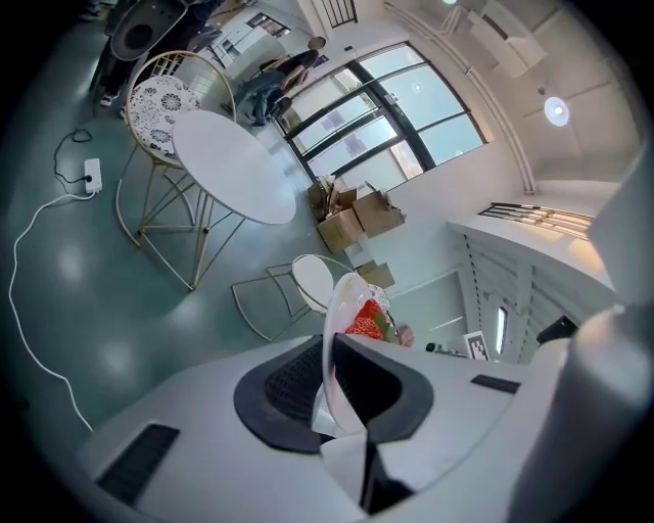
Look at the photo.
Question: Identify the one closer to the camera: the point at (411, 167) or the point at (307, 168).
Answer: Going with the point at (411, 167).

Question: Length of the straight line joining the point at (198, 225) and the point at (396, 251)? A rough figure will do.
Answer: About 3.5 m apart.

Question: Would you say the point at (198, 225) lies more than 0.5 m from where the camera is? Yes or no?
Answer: Yes.

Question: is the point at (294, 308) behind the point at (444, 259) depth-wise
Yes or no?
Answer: No.

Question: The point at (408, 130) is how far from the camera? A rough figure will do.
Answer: 2.7 m from the camera.

